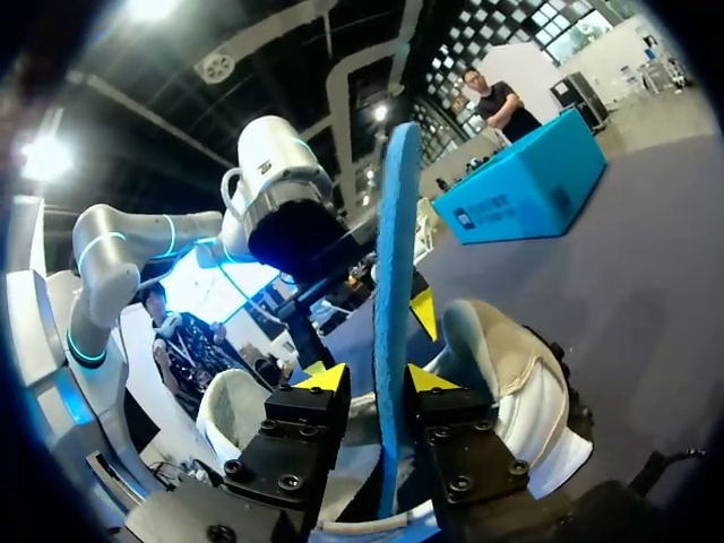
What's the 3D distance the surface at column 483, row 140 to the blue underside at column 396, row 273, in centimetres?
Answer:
Approx. 739.9 centimetres.
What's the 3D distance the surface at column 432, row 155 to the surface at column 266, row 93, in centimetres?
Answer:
Approx. 523.8 centimetres.
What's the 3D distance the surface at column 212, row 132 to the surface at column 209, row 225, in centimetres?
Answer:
Approx. 520.2 centimetres.
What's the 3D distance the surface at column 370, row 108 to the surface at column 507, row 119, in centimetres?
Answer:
Approx. 590.4 centimetres.
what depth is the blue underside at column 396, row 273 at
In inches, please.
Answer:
Approx. 3.0 inches.
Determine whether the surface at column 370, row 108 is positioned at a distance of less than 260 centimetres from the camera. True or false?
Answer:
False.
